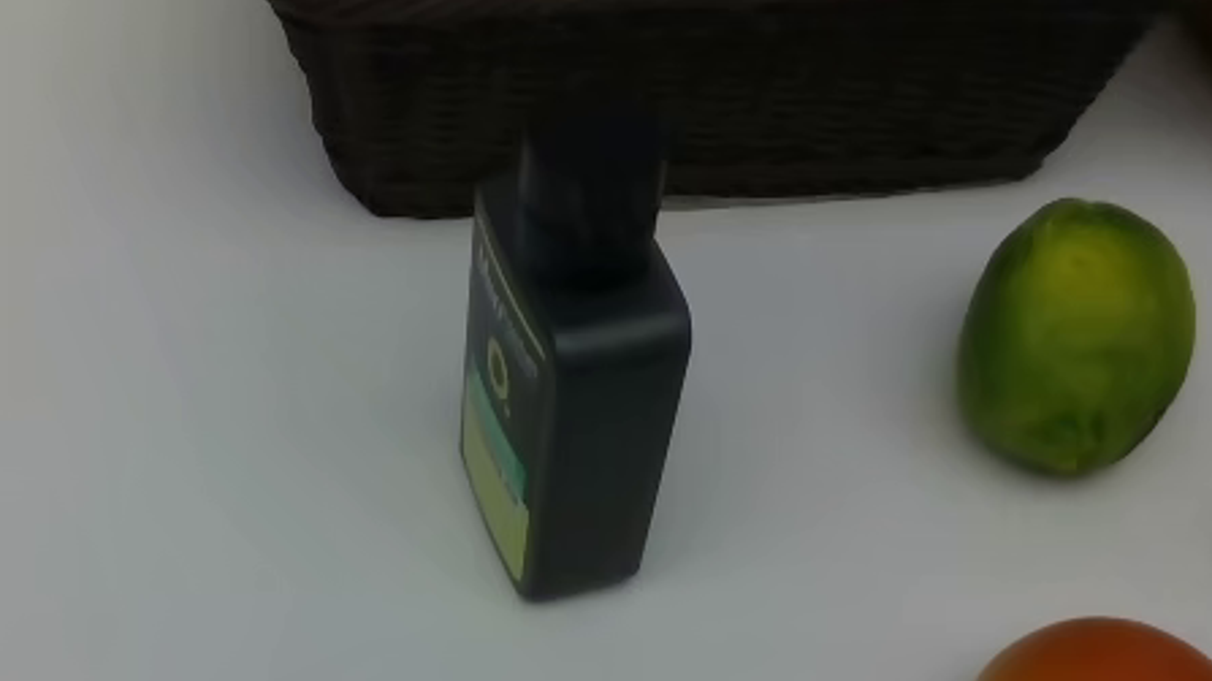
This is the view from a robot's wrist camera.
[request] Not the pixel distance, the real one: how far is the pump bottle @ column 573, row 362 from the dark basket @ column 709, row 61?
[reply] 16.3 cm
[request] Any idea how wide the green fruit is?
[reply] 5.7 cm
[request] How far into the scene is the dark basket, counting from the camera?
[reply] 47.0 cm
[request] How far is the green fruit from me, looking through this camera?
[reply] 42.6 cm
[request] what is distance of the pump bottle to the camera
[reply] 35.2 cm
